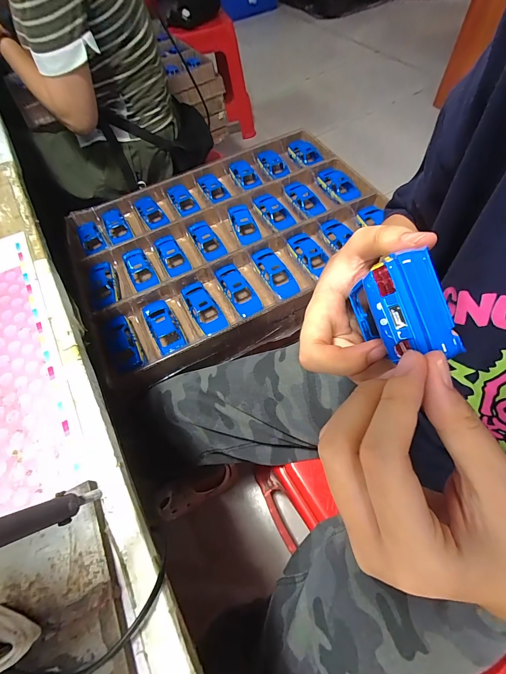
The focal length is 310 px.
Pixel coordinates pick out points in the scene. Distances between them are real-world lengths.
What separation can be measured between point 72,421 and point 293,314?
1.357ft

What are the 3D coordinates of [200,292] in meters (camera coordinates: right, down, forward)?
(-0.097, -0.082, 0.568)

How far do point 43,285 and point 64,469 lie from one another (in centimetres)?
20.8

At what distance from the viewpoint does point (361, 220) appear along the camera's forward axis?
657 mm

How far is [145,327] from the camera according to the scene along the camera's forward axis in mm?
576

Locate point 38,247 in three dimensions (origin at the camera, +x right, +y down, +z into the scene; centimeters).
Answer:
(-26.0, -10.8, 37.2)

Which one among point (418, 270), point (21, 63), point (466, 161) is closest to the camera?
point (418, 270)

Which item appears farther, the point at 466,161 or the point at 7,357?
the point at 7,357

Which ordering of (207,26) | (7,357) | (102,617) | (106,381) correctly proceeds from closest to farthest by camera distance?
(102,617) → (7,357) → (106,381) → (207,26)

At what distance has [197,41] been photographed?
4.373ft

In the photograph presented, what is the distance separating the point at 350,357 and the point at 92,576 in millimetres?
216

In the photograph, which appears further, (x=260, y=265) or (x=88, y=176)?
(x=88, y=176)

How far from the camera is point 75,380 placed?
0.929 ft

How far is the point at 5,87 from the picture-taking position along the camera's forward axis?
104.5 cm

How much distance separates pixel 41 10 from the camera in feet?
1.528

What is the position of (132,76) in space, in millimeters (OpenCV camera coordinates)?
(-246, -532, 626)

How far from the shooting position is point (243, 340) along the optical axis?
22.46 inches

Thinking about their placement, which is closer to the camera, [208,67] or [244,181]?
[244,181]

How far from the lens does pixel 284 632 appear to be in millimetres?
375

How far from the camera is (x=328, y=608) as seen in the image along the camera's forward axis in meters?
0.356

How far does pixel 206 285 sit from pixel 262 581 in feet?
2.516

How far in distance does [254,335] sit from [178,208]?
37.2cm

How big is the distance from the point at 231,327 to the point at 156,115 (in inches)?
22.54
